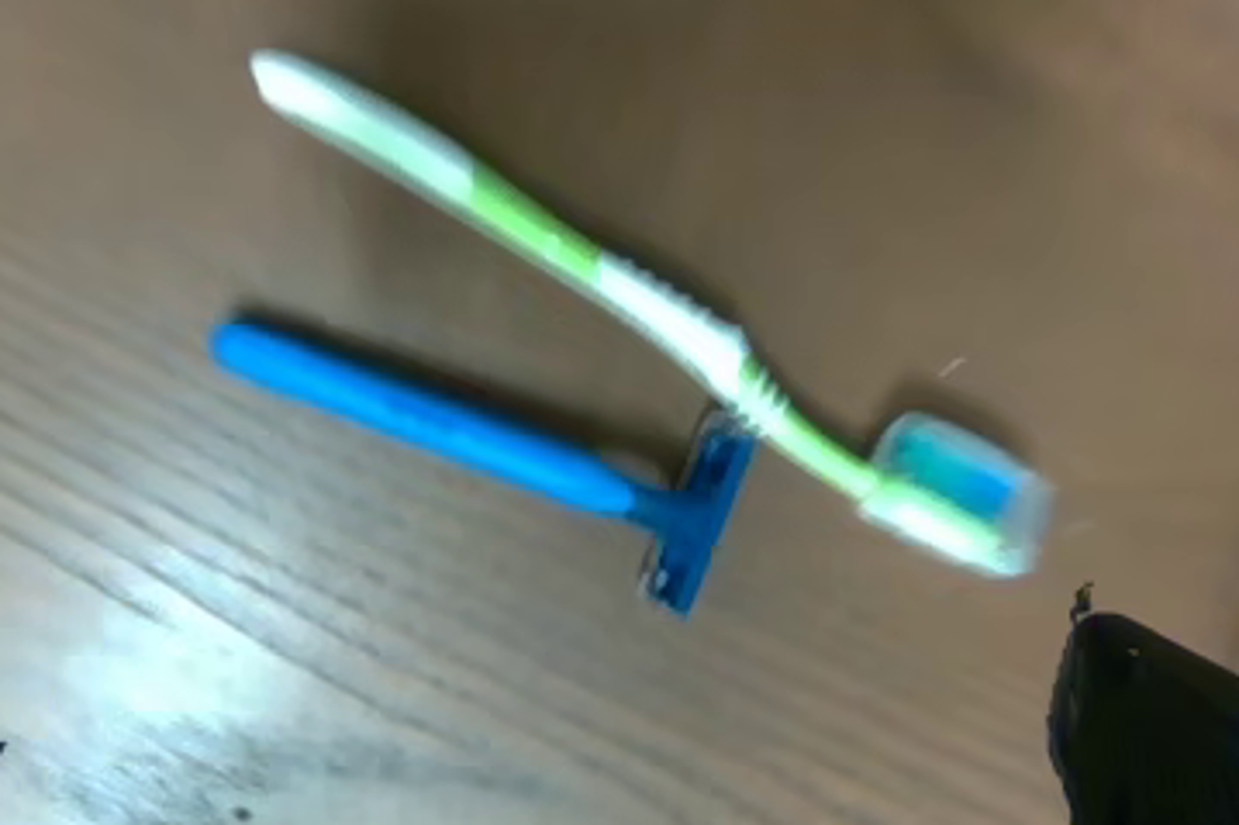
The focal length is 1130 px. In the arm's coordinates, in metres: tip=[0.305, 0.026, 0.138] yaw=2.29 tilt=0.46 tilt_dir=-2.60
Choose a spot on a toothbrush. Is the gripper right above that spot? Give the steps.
Toothbrush: at (308, 94)
Going straight down, the gripper lands at: (435, 445)
Error right in the image ≈ -0.027 m
Error up in the image ≈ 0.073 m
Image right, in the arm's axes = (cos(yaw), sin(yaw)) = (cos(2.29), sin(2.29)) = (-0.659, 0.752)
Image up, in the arm's axes = (-sin(yaw), cos(yaw)) = (-0.752, -0.659)
Move = error right × image right + error up × image up = -0.027 × (-0.659, 0.752) + 0.073 × (-0.752, -0.659) = (-0.037, -0.068) m
Target = tip + move = (0.305, 0.026) + (-0.037, -0.068) = (0.268, -0.042) m
Distance to move = √((-0.037)² + (-0.068)²) = 0.077 m
Lined up (within 0.02 m)? 0.077 ≥ 0.02, so no
